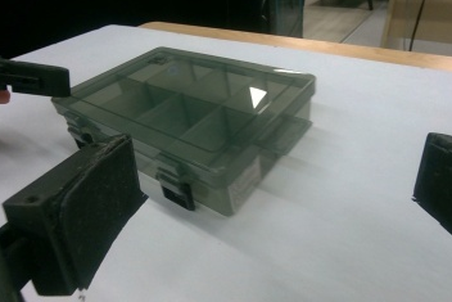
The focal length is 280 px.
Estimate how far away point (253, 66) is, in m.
0.266
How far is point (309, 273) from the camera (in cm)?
15.5
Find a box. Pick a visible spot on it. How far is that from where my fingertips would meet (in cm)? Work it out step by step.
Where the fingertips would meet: at (278, 164), depth ≈ 11.2 cm
Box: at (176, 103), depth ≈ 24.1 cm
Forward = object depth - fingertip depth = 24.1 - 11.2 = 12.9 cm
Right of the fingertips ≈ -7.8 cm
Down from the fingertips ≈ -4.5 cm
Straight-line distance = √(forward² + right² + down²) = √(12.9² + (-7.8)² + (-4.5)²) = 15.7 cm
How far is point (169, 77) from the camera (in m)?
0.283
